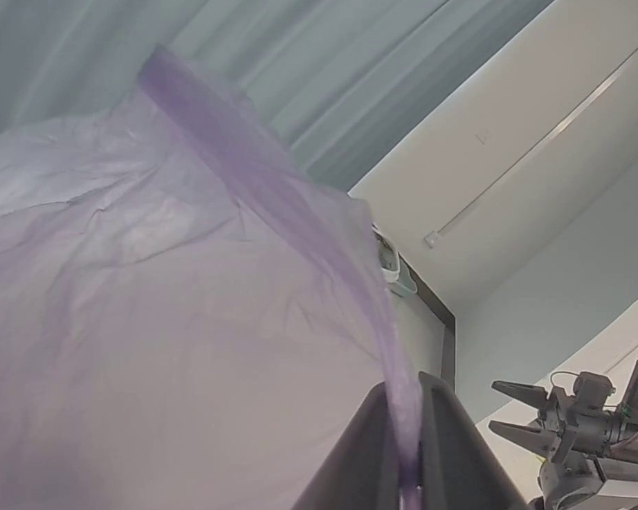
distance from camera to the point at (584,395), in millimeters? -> The camera is 323 millimeters from the point at (584,395).
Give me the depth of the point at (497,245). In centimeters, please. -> Looks like 201.4 centimeters.
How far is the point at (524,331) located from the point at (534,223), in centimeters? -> Looks like 88.0 centimeters.
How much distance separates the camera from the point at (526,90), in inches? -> It's 68.0 inches away.
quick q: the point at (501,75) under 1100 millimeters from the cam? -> Nope.
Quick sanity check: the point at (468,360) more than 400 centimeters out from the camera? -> Nope.
